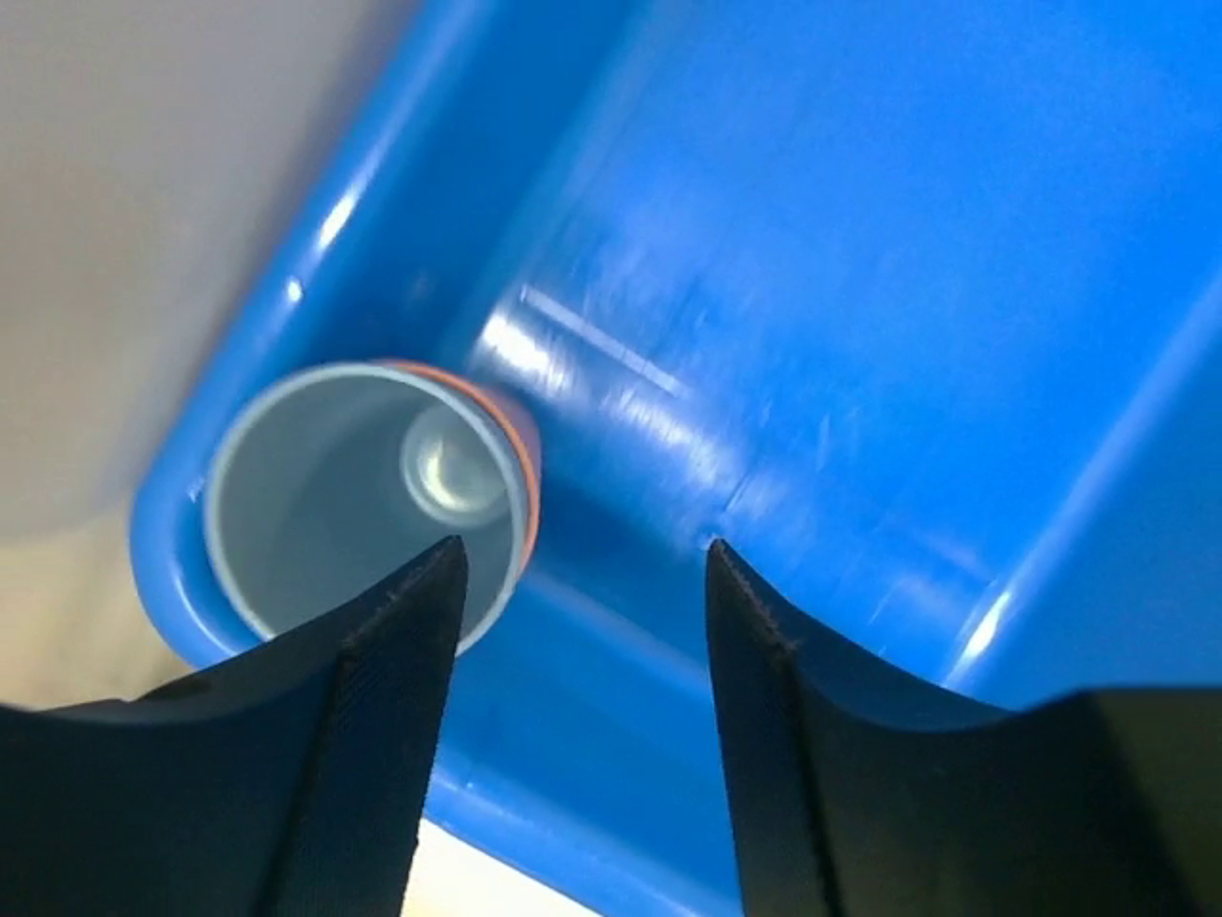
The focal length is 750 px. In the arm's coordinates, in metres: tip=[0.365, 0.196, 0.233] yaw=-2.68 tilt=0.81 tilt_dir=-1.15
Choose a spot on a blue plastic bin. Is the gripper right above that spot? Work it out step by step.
Blue plastic bin: pixel (842, 287)
Where the gripper would land: (581, 468)
Error right in the picture ≈ 0.124 m
Error up in the picture ≈ 0.088 m
Picture right, in the arm's axes = (cos(yaw), sin(yaw)) = (cos(-2.68), sin(-2.68)) = (-0.895, -0.445)
Picture up, in the arm's axes = (-sin(yaw), cos(yaw)) = (0.445, -0.895)
Move = error right × picture right + error up × picture up = 0.124 × (-0.895, -0.445) + 0.088 × (0.445, -0.895) = (-0.072, -0.134) m
Target = tip + move = (0.365, 0.196) + (-0.072, -0.134) = (0.293, 0.062) m
Length of the move = √((-0.072)² + (-0.134)²) = 0.152 m
Lined up (within 0.02 m)? 0.152 ≥ 0.02, so no
